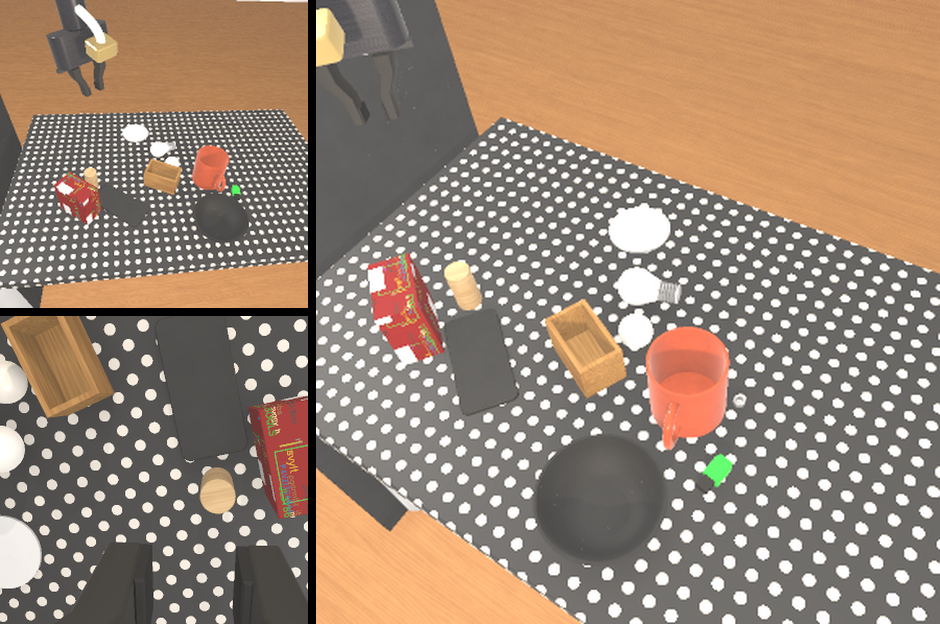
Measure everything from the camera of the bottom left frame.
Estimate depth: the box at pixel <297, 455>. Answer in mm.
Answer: 307 mm
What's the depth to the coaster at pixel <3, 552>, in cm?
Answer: 46.6 cm
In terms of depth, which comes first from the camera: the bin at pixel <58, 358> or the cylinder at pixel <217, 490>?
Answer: The cylinder
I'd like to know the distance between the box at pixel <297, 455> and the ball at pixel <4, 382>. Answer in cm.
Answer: 28.0 cm
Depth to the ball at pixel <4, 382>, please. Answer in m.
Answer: 0.392 m
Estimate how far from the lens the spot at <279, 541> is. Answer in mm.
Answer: 421 mm
